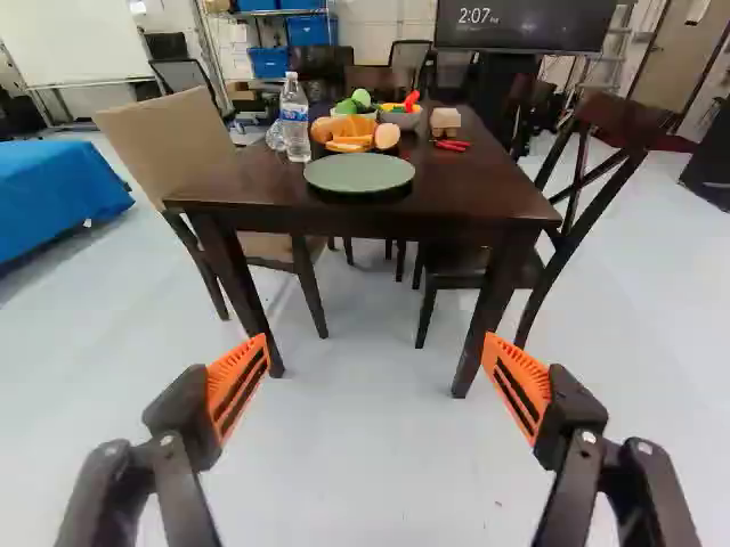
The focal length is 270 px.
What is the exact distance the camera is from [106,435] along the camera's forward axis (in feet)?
2.823

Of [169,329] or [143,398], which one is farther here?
[169,329]

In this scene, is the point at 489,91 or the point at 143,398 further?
the point at 489,91

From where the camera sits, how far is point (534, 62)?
283.4 cm

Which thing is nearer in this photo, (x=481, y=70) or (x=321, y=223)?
(x=321, y=223)

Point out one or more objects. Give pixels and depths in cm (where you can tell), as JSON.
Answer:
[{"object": "bowl", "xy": [398, 116], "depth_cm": 91.4}, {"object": "dark table", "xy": [457, 193], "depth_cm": 57.2}, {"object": "water bottle", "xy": [294, 119]}, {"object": "empty green plate", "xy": [361, 172], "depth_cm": 64.7}]

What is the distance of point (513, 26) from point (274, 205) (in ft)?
11.724

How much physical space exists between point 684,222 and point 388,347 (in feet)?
8.120

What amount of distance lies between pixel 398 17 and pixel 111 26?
11.238 feet

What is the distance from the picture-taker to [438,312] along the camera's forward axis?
1.246 metres

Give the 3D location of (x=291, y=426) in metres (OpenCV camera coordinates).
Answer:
(-0.277, 0.465, 0.886)

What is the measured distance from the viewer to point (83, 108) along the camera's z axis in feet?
12.722

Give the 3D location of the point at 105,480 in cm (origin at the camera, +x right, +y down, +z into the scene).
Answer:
(-9.3, 6.8, 9.0)

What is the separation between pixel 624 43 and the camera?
320.1 cm

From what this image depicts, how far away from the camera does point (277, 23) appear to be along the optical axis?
3017 mm

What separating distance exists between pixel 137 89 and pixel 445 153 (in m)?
5.093

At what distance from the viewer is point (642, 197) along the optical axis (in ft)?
7.421

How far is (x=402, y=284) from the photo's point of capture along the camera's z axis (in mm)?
1388
